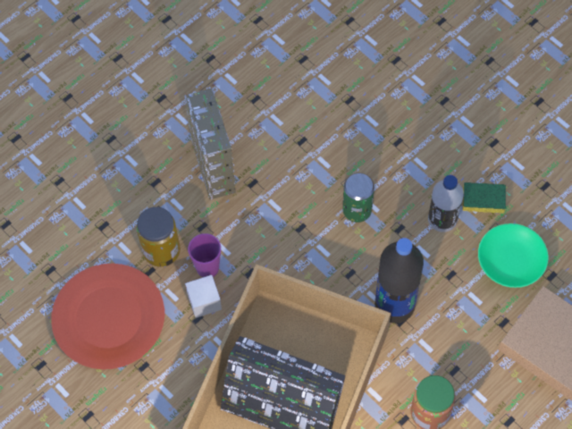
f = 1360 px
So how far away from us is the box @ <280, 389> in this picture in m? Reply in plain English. The image puts the box @ <280, 389> at a depth of 2.72 m.
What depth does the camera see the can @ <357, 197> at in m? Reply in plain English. The can @ <357, 197> lies at roughly 2.92 m from the camera.
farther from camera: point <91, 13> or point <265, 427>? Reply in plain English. Between point <265, 427> and point <91, 13>, the one that lies farther from the camera is point <91, 13>.
